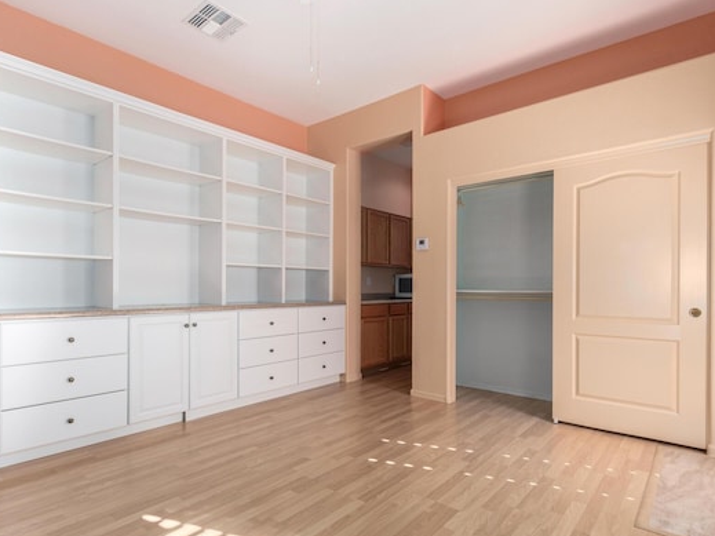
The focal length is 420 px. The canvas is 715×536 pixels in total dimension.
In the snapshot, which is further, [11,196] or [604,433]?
[604,433]

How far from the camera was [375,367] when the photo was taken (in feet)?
17.3

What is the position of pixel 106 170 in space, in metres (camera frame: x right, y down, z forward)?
(-1.88, -0.73, 3.02)

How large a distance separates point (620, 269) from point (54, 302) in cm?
416

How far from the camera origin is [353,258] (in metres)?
4.74

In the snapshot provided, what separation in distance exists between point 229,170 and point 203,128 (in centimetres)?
67

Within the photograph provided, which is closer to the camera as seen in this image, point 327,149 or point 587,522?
point 587,522

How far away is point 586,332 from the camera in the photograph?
3245 millimetres

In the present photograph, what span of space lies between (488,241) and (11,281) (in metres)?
4.12

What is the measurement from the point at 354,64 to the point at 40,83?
238 cm

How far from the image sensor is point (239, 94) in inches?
166

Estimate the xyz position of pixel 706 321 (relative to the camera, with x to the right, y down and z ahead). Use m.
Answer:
(2.21, 0.34, 2.78)

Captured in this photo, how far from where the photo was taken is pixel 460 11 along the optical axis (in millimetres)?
3050

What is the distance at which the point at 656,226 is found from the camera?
2.99 meters

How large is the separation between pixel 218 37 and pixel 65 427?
3.01 m

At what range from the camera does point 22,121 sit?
9.27ft

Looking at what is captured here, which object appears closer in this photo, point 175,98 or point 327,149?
point 175,98

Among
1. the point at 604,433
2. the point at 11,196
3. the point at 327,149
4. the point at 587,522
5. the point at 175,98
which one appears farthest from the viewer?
the point at 327,149

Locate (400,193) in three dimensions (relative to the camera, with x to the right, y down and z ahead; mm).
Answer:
(673, -1201, 6837)

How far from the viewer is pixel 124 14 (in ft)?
9.65

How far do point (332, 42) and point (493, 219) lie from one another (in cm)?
229

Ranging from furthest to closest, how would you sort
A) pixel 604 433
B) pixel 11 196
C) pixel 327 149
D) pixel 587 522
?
pixel 327 149 > pixel 604 433 > pixel 11 196 > pixel 587 522

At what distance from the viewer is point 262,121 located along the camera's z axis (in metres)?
4.59
